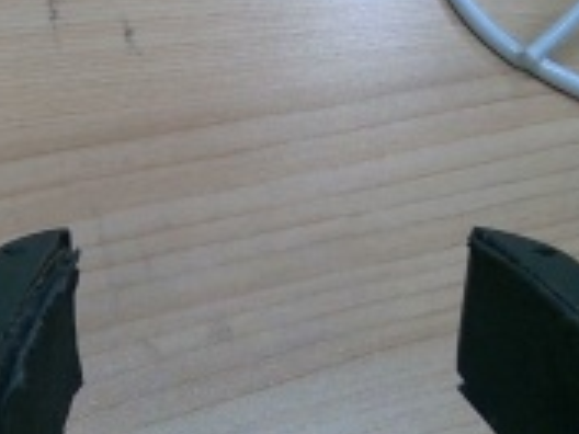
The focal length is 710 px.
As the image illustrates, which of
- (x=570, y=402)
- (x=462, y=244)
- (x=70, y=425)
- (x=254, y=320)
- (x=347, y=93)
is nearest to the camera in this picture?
(x=570, y=402)

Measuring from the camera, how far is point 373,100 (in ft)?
0.683

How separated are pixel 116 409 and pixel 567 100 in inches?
6.32

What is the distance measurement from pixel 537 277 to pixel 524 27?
172mm

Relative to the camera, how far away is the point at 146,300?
0.155 metres

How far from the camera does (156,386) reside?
0.471 ft

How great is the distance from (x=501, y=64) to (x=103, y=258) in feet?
0.453

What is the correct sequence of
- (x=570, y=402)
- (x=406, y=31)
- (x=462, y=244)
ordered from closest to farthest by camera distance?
(x=570, y=402) < (x=462, y=244) < (x=406, y=31)

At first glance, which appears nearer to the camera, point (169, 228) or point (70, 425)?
point (70, 425)

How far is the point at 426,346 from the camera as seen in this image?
0.533 ft

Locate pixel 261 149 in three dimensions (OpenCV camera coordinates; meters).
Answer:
(-0.008, -0.018, 0.188)

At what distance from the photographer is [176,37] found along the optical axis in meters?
0.208

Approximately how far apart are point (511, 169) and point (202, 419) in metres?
0.111

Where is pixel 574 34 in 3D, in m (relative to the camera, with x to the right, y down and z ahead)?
(0.090, -0.058, 0.244)

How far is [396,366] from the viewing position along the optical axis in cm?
15.8

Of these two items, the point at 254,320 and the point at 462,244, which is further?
the point at 462,244

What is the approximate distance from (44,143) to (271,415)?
0.089 m

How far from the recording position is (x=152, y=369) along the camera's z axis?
14.5 centimetres

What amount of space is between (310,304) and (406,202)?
4.2 centimetres

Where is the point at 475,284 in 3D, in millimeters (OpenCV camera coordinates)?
(25, 9, 103)

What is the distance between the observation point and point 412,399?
0.506 feet

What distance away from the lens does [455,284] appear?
0.175 m

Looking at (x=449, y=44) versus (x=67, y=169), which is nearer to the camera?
(x=67, y=169)
